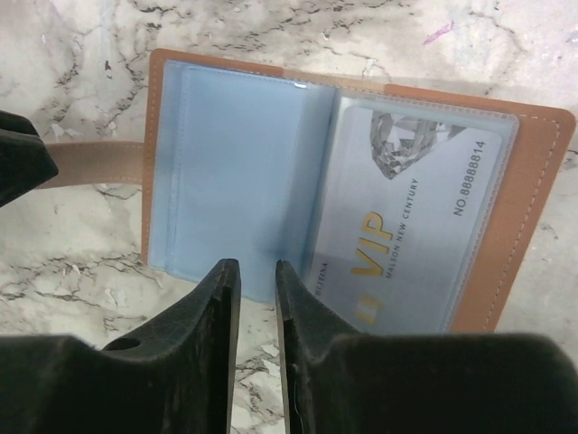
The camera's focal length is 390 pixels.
The spot at column 43, row 91 has a depth from the camera of 19.3 centimeters.
The estimated distance from the spot at column 459, row 340 to the spot at column 181, row 90 is 15.6 centimeters.
The spot at column 181, row 90 has a depth from the camera of 16.3 centimeters.
